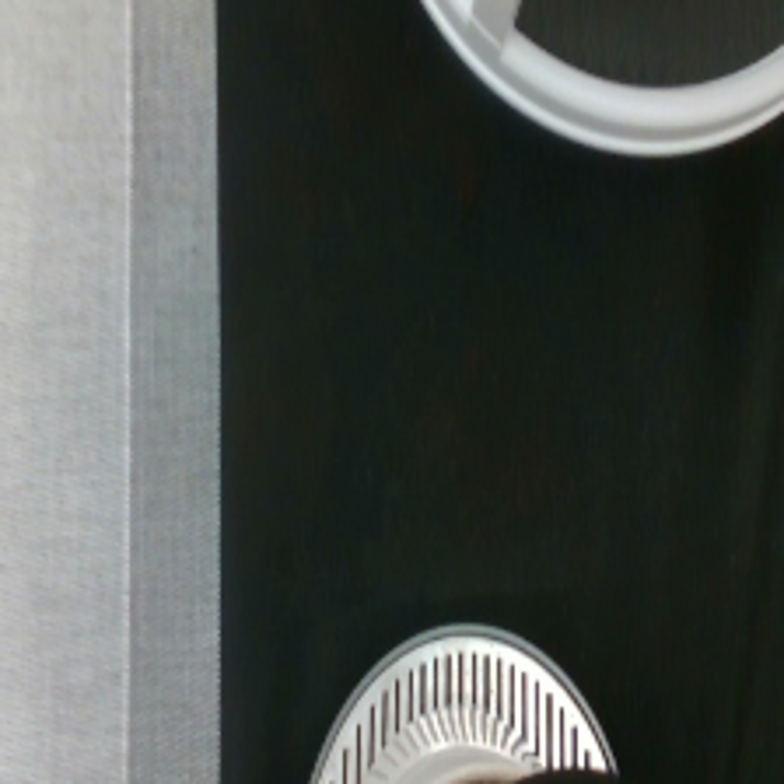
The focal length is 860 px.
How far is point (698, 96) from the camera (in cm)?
43.0
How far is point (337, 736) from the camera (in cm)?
37.9
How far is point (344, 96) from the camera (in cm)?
43.3
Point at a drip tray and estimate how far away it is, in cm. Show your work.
Pixel: (456, 705)
Edge pixels: (348, 705), (586, 705)
Apparent span = 586 - 348 = 238 px
Actual span: about 10.7 cm
Depth = focal length * actual span / apparent span = 860 * 10.7 / 238 = 38.7 cm
